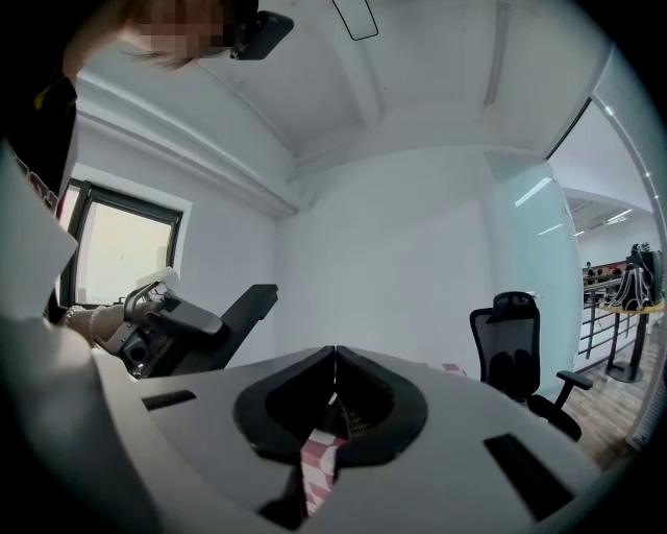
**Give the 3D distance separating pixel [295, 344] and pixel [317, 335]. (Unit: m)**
0.32

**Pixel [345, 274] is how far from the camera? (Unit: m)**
1.47

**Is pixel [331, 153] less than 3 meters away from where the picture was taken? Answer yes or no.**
Yes.

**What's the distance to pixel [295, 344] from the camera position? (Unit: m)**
1.61

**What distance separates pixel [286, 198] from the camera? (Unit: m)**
1.57

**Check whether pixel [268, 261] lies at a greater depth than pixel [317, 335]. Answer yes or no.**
Yes.

